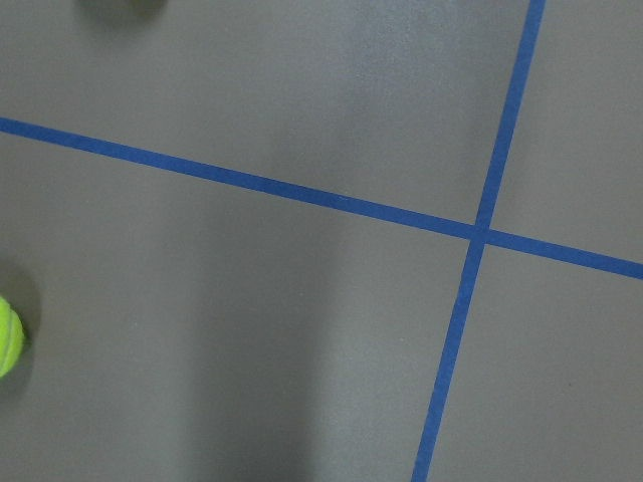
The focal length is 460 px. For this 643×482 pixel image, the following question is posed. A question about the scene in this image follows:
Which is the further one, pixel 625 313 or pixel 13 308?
pixel 13 308

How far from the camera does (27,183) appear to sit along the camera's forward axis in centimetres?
33.0

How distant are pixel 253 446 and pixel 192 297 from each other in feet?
0.375

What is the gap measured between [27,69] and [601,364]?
0.447 meters

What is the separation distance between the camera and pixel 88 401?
335mm

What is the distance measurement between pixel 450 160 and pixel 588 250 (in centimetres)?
11.0

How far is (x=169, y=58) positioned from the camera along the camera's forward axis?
0.321m

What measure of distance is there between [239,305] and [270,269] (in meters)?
0.034

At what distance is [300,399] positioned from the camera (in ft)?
1.069

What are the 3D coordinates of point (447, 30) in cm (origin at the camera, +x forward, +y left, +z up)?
(30.9, -8.4, 13.9)

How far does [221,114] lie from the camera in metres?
0.320

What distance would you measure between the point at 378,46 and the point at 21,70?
25.1 centimetres

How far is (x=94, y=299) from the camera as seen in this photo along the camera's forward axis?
13.04 inches

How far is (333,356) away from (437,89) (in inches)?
7.71

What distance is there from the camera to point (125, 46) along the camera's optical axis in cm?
32.2

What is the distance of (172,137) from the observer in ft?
1.059

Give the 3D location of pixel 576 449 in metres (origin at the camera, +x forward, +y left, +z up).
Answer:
(0.316, -0.174, -0.144)

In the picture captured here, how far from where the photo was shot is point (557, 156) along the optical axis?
1.009ft

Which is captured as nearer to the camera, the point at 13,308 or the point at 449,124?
the point at 449,124

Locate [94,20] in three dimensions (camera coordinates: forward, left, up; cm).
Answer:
(32.3, 15.8, 15.3)
